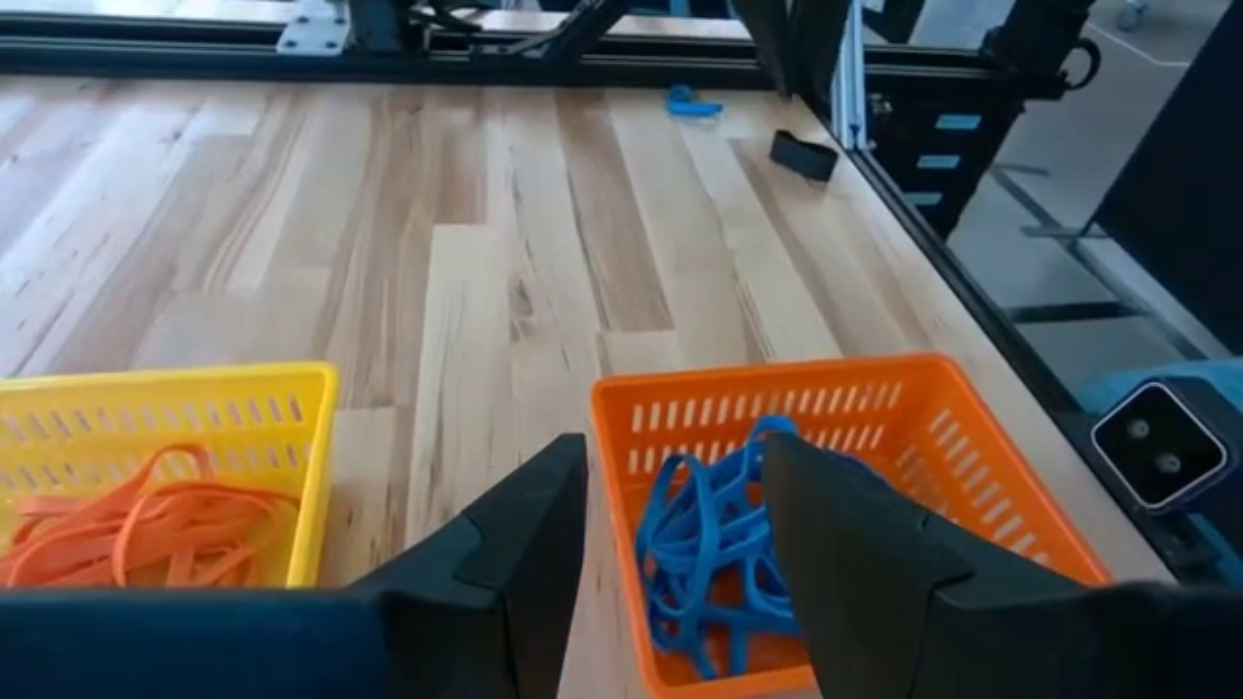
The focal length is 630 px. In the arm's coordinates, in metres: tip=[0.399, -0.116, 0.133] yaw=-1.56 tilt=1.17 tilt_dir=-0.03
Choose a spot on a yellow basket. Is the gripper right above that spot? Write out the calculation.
Yellow basket: pixel (84, 424)
Going straight down, the gripper lands at: (638, 655)
Error right in the image ≈ -0.195 m
Error up in the image ≈ 0.077 m
Image right, in the arm's axes = (cos(yaw), sin(yaw)) = (cos(-1.56), sin(-1.56)) = (0.011, -1.000)
Image up, in the arm's axes = (-sin(yaw), cos(yaw)) = (1.000, 0.011)
Move = error right × image right + error up × image up = -0.195 × (0.011, -1.000) + 0.077 × (1.000, 0.011) = (0.075, 0.196) m
Target = tip + move = (0.399, -0.116) + (0.075, 0.196) = (0.474, 0.080) m
Distance to move = √(0.075² + 0.196²) = 0.210 m
Lined up (within 0.02 m)? 0.210 ≥ 0.02, so no
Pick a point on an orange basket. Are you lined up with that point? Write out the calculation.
Orange basket: pixel (890, 408)
Going straight down, the gripper lands at: (638, 655)
Error right in the image ≈ 0.111 m
Error up in the image ≈ 0.113 m
Image right, in the arm's axes = (cos(yaw), sin(yaw)) = (cos(-1.56), sin(-1.56)) = (0.011, -1.000)
Image up, in the arm's axes = (-sin(yaw), cos(yaw)) = (1.000, 0.011)
Move = error right × image right + error up × image up = 0.111 × (0.011, -1.000) + 0.113 × (1.000, 0.011) = (0.114, -0.110) m
Target = tip + move = (0.399, -0.116) + (0.114, -0.110) = (0.513, -0.226) m
Distance to move = √(0.114² + (-0.110)²) = 0.158 m
Lined up (within 0.02 m)? 0.158 ≥ 0.02, so no
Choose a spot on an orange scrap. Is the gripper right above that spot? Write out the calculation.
Orange scrap: pixel (183, 531)
Going straight down, the gripper lands at: (638, 655)
Error right in the image ≈ -0.155 m
Error up in the image ≈ 0.050 m
Image right, in the arm's axes = (cos(yaw), sin(yaw)) = (cos(-1.56), sin(-1.56)) = (0.011, -1.000)
Image up, in the arm's axes = (-sin(yaw), cos(yaw)) = (1.000, 0.011)
Move = error right × image right + error up × image up = -0.155 × (0.011, -1.000) + 0.050 × (1.000, 0.011) = (0.048, 0.156) m
Target = tip + move = (0.399, -0.116) + (0.048, 0.156) = (0.447, 0.040) m
Distance to move = √(0.048² + 0.156²) = 0.163 m
Lined up (within 0.02 m)? 0.163 ≥ 0.02, so no
